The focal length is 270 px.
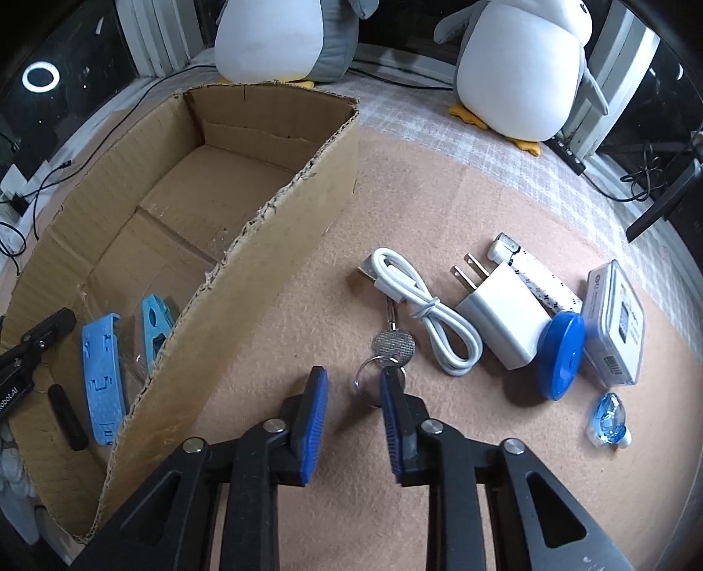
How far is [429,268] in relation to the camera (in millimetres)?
149

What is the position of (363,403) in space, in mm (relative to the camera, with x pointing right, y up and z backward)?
(5, -47, -123)

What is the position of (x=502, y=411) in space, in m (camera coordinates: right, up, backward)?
(0.080, -0.058, -0.122)

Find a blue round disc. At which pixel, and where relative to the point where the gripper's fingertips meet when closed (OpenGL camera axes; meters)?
(563,356), offset (0.102, 0.011, 0.028)

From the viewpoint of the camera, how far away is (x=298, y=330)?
13.4 centimetres

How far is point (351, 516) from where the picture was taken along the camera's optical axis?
10.3 cm

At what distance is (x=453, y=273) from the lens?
5.42 inches

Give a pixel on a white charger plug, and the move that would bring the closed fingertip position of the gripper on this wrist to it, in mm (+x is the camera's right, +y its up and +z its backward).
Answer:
(499, 314), offset (69, 32, 13)

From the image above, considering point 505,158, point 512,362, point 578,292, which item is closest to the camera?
point 512,362

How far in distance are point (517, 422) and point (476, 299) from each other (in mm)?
75

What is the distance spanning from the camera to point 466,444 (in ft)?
0.222

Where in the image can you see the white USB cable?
[429,310]

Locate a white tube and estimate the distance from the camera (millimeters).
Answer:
[534,270], 141 millimeters

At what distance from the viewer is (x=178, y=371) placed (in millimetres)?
73

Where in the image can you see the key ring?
[372, 382]

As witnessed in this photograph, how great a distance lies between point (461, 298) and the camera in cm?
14.3

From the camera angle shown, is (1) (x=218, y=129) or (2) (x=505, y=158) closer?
(1) (x=218, y=129)

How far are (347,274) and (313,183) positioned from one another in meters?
0.061

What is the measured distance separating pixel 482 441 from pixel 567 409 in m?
0.067

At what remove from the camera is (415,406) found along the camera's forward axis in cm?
9.1

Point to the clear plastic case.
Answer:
(615, 323)

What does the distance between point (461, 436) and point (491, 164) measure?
0.221m

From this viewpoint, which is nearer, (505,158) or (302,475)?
(302,475)
